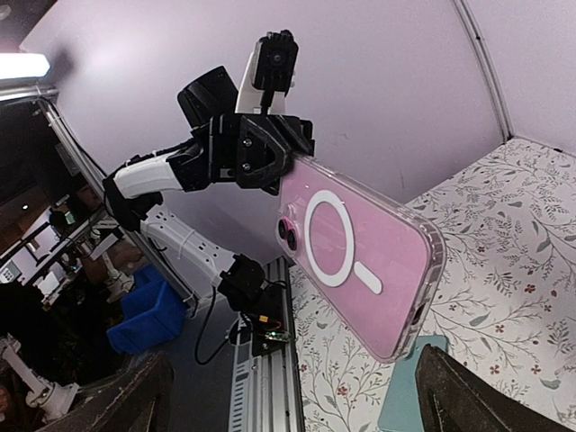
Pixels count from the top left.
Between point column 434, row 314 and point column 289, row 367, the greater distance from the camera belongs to point column 289, row 367.
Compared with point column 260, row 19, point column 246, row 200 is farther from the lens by 6.7 inches.
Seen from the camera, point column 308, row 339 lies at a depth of 20.4 inches.
